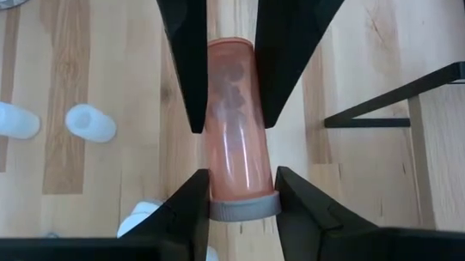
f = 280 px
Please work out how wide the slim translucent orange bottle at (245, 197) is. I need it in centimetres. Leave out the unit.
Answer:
2.1
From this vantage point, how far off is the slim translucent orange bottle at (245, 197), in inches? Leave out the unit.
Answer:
3.5
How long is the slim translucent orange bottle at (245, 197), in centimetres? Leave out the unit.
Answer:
6.5
